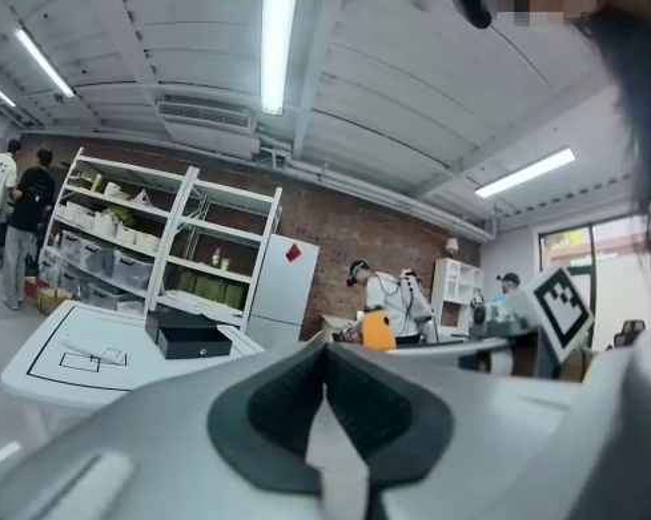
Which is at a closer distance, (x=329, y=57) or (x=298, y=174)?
(x=329, y=57)

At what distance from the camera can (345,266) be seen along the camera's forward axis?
9.246 ft

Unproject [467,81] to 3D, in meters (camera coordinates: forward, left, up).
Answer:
(1.111, -1.230, 1.470)

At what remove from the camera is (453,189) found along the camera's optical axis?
269.2cm

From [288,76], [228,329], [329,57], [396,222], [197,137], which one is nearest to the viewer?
[228,329]

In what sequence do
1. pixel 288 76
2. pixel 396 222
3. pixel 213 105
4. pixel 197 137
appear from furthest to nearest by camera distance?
pixel 396 222 > pixel 197 137 > pixel 213 105 > pixel 288 76

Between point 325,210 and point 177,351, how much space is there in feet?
8.385

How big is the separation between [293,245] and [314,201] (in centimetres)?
104.4

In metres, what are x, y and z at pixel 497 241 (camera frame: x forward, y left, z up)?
(3.188, -3.292, 0.298)

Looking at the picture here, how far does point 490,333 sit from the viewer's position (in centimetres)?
15.2

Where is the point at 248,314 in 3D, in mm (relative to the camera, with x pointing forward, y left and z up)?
(1803, 725, -526)

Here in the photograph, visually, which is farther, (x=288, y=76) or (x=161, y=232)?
(x=161, y=232)

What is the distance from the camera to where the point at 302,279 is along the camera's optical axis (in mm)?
2023

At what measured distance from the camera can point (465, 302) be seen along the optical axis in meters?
2.900

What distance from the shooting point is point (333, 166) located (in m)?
2.851

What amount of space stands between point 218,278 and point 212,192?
999 mm

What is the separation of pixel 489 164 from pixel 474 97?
3.505 ft

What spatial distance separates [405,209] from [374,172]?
2.410 feet

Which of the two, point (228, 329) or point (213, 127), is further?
point (213, 127)

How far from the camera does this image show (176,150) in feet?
7.737

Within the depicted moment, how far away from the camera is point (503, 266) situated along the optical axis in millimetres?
2973

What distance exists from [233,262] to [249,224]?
554 millimetres

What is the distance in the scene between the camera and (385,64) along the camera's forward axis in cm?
119.2
